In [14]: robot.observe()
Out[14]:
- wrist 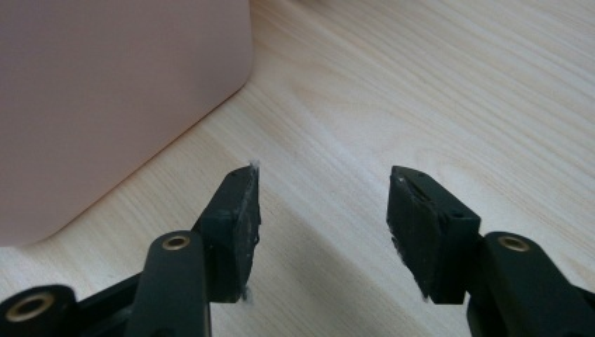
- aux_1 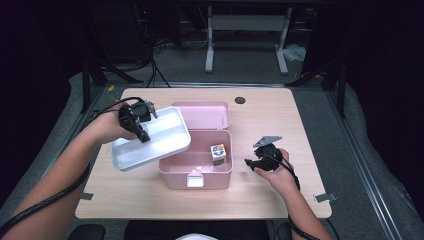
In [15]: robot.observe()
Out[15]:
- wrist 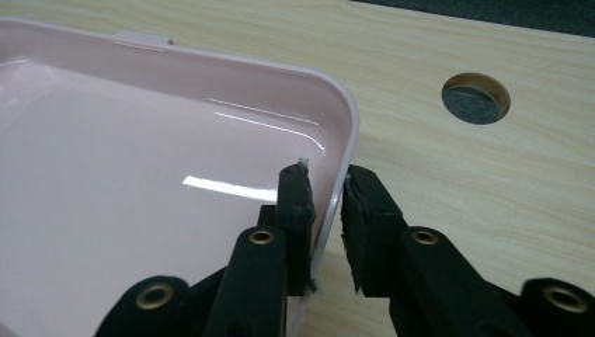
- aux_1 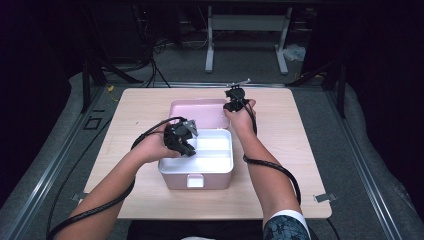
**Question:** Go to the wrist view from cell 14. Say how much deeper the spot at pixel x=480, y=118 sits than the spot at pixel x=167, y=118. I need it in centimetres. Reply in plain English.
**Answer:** By about 3.1 cm.

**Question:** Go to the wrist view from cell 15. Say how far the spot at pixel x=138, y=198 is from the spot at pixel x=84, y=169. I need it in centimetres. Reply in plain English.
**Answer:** It's about 4.3 cm.

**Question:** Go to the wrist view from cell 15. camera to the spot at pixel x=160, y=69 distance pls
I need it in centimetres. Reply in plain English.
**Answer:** Its depth is about 17.6 cm.

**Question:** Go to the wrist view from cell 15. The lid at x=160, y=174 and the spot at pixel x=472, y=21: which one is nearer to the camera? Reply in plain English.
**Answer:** Going with the lid at x=160, y=174.

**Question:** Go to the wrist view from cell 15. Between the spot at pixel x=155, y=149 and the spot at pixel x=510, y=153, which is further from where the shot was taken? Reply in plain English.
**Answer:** That would be the spot at pixel x=510, y=153.

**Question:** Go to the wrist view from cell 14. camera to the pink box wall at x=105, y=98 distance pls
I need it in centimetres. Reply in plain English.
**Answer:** I'd say 10.9 cm.

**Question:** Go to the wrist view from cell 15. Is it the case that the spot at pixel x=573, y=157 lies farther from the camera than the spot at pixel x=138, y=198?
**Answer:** yep

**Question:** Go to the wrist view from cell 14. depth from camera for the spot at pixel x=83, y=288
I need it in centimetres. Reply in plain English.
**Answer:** I'd estimate 12.7 cm.

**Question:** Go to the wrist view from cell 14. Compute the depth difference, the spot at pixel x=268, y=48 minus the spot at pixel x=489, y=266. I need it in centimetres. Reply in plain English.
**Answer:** 12.3 cm farther.

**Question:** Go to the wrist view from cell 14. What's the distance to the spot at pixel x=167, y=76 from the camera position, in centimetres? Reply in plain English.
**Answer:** Roughly 12.5 cm from the viewpoint.

